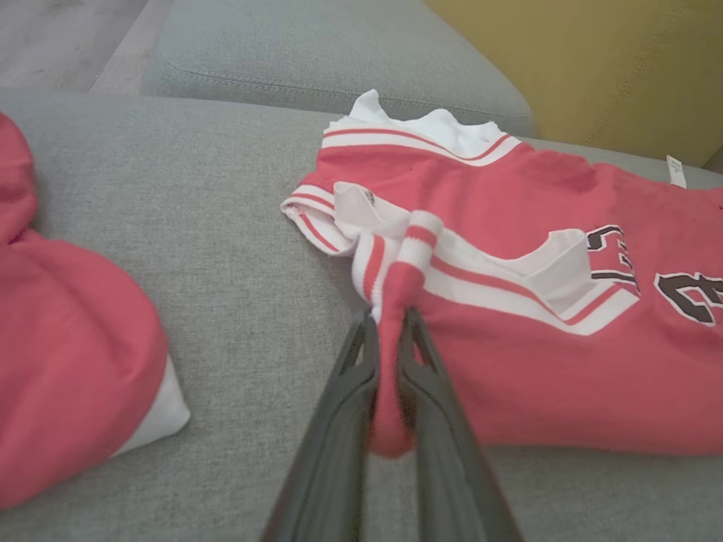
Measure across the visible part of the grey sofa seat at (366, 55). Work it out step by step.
Actual span ≈ 49.7 cm
Edges: (161, 34), (498, 70)
Apparent span = sqrt((498 - 161)^2 + (70 - 34)^2) = 339 px
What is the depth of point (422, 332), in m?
0.090
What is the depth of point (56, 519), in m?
0.096
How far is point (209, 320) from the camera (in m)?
0.144
